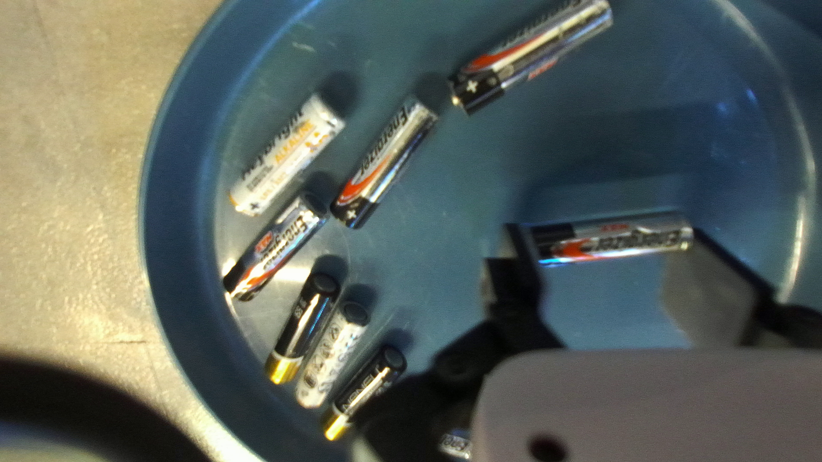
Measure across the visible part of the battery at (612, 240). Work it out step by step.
Actual size ≈ 1.3 cm
Endpoints: (610, 218), (615, 257)
Size in pixels = √((615 - 610)² + (257 - 218)²) = 39 px
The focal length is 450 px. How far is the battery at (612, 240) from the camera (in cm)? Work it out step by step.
Depth = focal length · actual size / size in pixels = 450 · 1.3 / 39 = 15.0 cm
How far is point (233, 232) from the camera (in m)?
0.18
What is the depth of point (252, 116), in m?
0.16
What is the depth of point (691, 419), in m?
0.07
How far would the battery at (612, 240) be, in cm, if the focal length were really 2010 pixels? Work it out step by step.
Depth = focal length · actual size / size in pixels = 2010 · 1.3 / 39 = 67.0 cm
